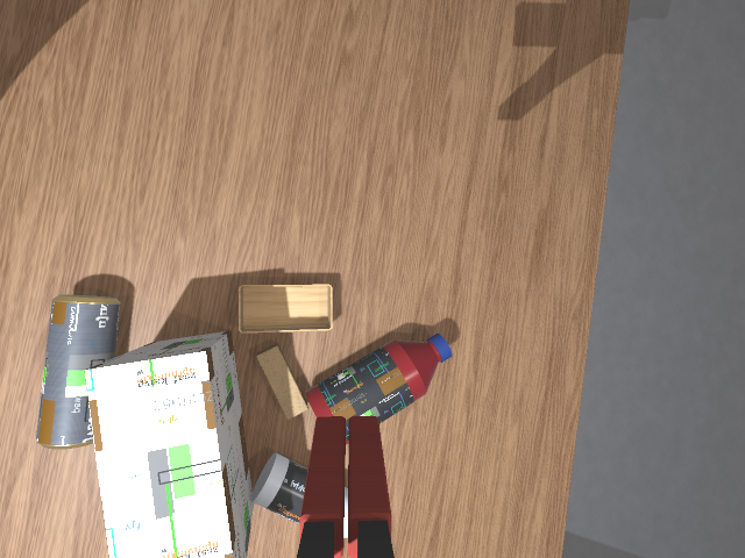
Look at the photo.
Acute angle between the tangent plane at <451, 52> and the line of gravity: 90°
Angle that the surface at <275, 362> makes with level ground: 0°
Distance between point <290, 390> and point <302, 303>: 9.3 centimeters
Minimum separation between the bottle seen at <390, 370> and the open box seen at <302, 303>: 4.4 centimeters
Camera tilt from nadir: 13°
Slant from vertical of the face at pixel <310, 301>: 90°
